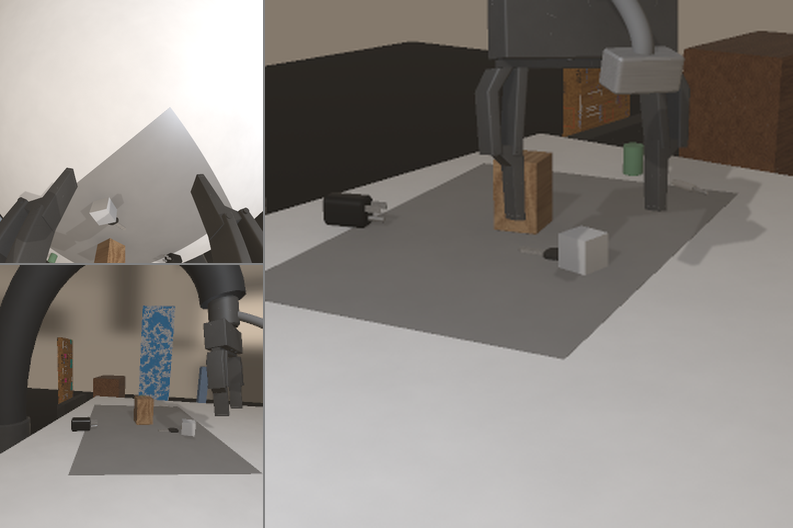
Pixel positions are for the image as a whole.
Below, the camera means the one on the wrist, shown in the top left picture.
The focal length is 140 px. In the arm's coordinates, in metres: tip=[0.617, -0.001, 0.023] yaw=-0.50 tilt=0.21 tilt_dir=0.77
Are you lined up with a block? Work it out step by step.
Block: pixel (103, 211)
Going straight down, the gripper lands at: (132, 154)
Gap right in the picture: about -0.037 m
Gap up in the picture: about -0.077 m
Picture right, in the arm's axes = (cos(yaw), sin(yaw)) = (cos(-0.50), sin(-0.50)) = (0.878, -0.479)
Picture up, in the arm's axes = (-sin(yaw), cos(yaw)) = (0.479, 0.878)
Move = gap right * picture right + gap up * picture up = -0.037 * (0.878, -0.479) + (-0.077) * (0.479, 0.878) = (-0.069, -0.050) m
Target = tip + move = (0.617, -0.001) + (-0.069, -0.050) = (0.548, -0.051) m
Distance to move = sqrt((-0.069)^2 + (-0.050)^2) = 0.085 m
Lined up (within 0.02 m)? 0.085 >= 0.02, so no
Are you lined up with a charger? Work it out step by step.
Charger: pixel (172, 258)
Going straight down, the gripper lands at: (132, 154)
Gap right in the picture: about 0.101 m
Gap up in the picture: about -0.255 m
Picture right, in the arm's axes = (cos(yaw), sin(yaw)) = (cos(-0.50), sin(-0.50)) = (0.878, -0.479)
Picture up, in the arm's axes = (-sin(yaw), cos(yaw)) = (0.479, 0.878)
Move = gap right * picture right + gap up * picture up = 0.101 * (0.878, -0.479) + (-0.255) * (0.479, 0.878) = (-0.033, -0.272) m
Target = tip + move = (0.617, -0.001) + (-0.033, -0.272) = (0.584, -0.273) m
Distance to move = sqrt((-0.033)^2 + (-0.272)^2) = 0.274 m
Lined up (within 0.02 m)? 0.274 >= 0.02, so no
